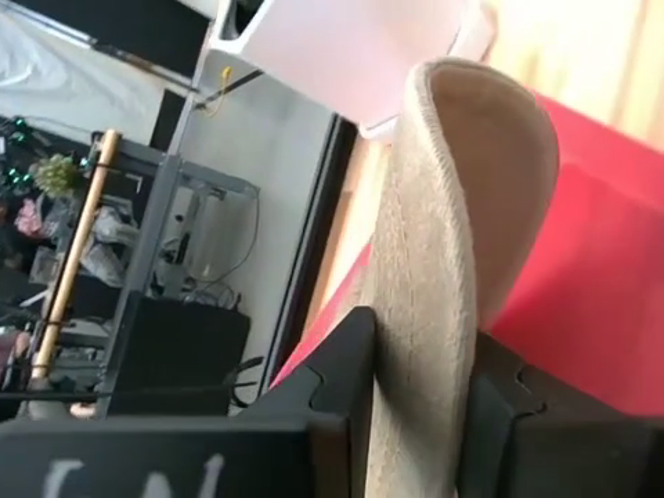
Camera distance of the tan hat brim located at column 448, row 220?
Roughly 0.08 metres
